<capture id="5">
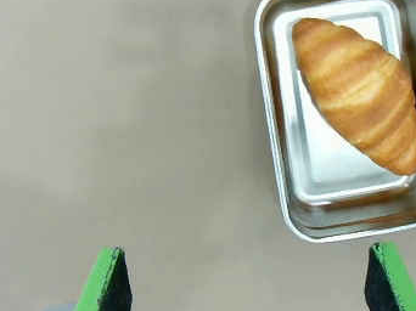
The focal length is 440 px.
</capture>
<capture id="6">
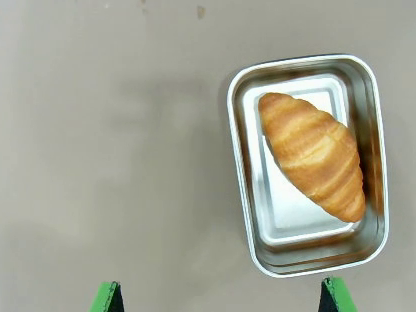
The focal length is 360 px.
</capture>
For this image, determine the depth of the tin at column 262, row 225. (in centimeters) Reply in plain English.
Roughly 35.2 cm.
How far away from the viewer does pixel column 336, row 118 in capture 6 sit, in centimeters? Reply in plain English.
Its depth is about 33.5 cm.
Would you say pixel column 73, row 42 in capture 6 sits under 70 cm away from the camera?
Yep.
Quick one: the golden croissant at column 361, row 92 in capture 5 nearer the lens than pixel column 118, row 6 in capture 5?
Yep.
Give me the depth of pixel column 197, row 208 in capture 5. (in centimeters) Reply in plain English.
Around 37.6 cm.
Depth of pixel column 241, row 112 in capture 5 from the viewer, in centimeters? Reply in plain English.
About 35.0 cm.
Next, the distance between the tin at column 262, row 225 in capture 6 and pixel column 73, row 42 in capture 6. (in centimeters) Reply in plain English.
The distance is about 26.7 cm.
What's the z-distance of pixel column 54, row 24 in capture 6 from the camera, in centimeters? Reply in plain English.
Its depth is about 34.2 cm.
